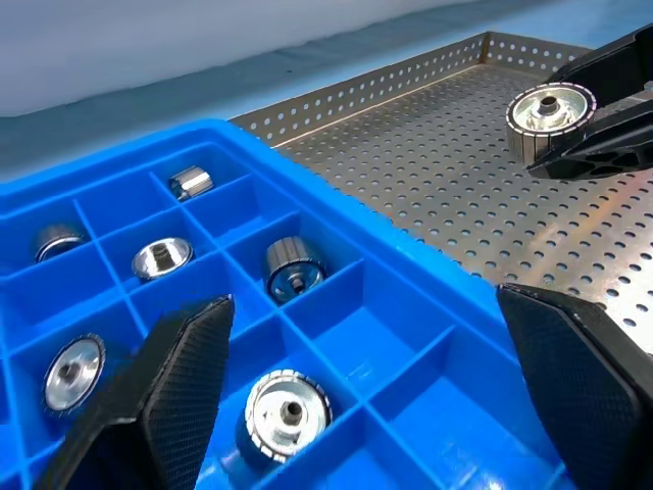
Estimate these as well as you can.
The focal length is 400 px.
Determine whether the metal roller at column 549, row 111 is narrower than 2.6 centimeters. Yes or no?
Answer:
No.
